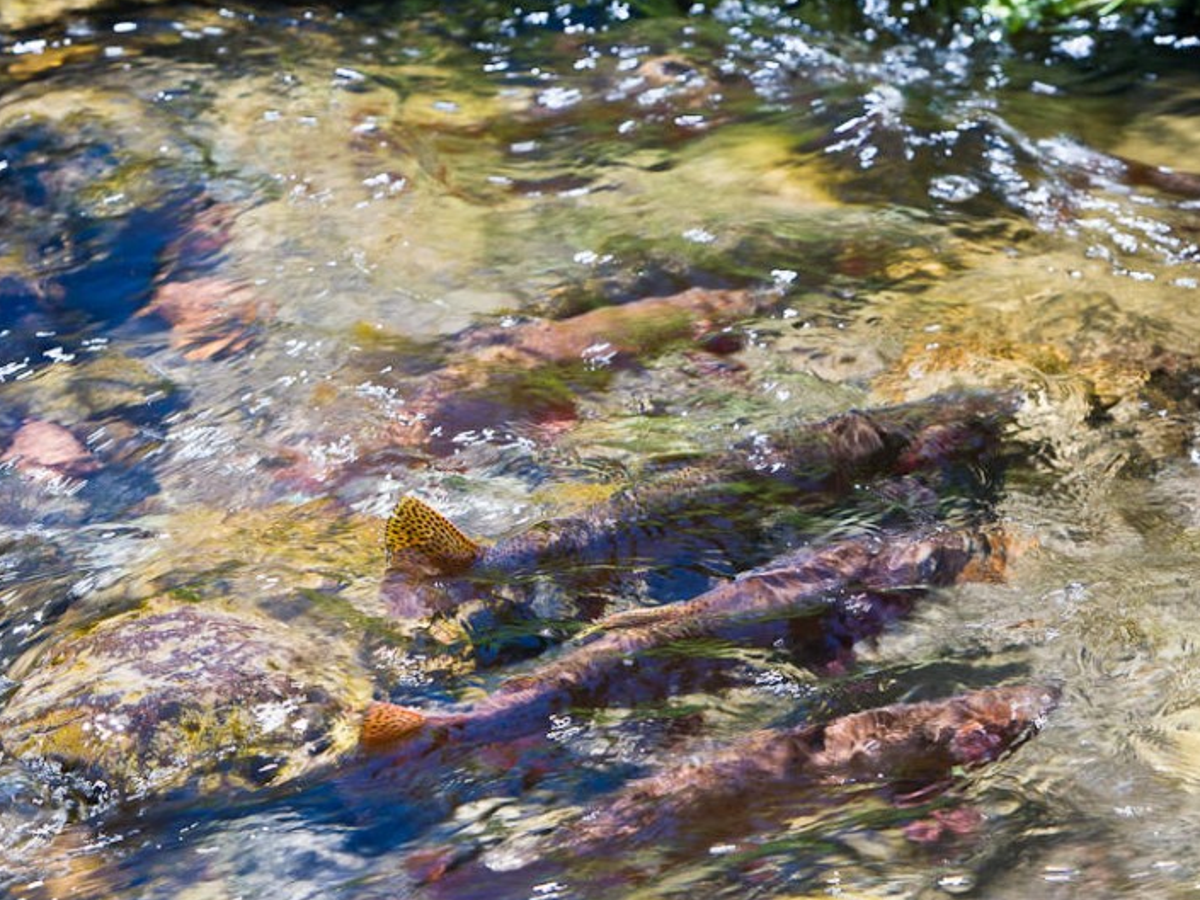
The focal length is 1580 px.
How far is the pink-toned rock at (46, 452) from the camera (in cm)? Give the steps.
Edge pixels: (3, 455), (100, 464)
Actual span ≈ 29.6 cm
Apparent span = √((100 - 3)² + (464 - 455)²) = 97 px
Distance from the camera = focal length · actual span / apparent span = 1580 · 29.6 / 97 = 482.1 cm
